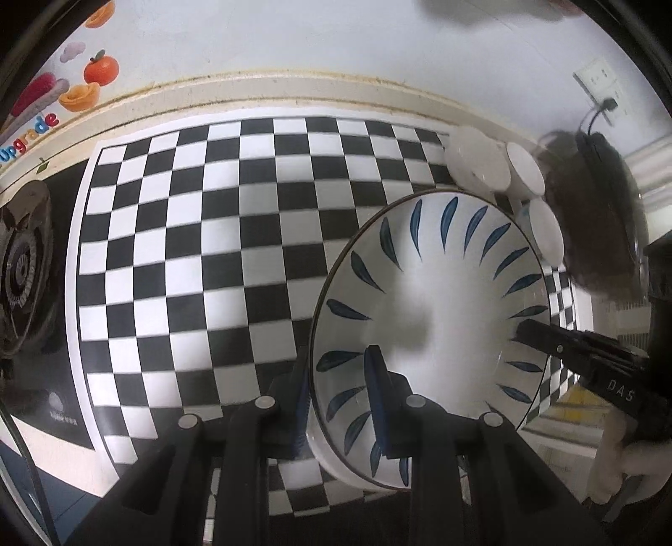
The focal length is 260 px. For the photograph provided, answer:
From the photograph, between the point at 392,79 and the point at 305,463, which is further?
the point at 392,79

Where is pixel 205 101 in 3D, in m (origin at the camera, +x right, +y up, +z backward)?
(-0.192, 0.267, -0.266)

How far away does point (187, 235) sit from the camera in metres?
0.244

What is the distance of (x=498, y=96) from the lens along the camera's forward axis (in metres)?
0.299

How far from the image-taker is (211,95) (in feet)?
0.847

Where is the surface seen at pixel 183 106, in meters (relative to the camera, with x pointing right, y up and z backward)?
(-0.225, 0.263, -0.258)

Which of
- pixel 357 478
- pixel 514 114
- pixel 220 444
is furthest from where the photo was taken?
pixel 514 114

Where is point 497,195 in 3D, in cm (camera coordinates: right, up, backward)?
(28.2, 15.9, -37.3)

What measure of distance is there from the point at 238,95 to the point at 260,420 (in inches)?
15.47

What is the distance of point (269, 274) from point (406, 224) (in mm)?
168

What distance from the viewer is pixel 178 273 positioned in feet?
0.776

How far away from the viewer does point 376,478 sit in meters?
0.117

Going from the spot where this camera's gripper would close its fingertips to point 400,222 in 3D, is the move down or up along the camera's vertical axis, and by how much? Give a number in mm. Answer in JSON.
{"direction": "up", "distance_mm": 68}

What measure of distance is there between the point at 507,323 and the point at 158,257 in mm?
339

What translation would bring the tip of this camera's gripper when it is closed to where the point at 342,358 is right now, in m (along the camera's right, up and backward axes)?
(0.003, -0.004, -0.003)

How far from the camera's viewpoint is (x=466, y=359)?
0.162 m

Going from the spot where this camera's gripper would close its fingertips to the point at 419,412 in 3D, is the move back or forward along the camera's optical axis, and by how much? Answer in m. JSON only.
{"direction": "back", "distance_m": 0.058}

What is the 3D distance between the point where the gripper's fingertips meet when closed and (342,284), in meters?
0.036

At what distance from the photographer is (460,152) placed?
0.947ft

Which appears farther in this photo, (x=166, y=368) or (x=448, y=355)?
(x=166, y=368)

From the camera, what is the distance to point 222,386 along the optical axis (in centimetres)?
23.1

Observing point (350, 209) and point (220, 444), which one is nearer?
point (220, 444)

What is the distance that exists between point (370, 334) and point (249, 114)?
0.331 m

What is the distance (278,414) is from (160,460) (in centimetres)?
4.3

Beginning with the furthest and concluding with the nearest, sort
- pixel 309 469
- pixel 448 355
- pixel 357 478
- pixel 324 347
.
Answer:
pixel 309 469 → pixel 357 478 → pixel 448 355 → pixel 324 347

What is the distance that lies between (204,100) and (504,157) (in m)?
0.470

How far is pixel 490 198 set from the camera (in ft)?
1.200
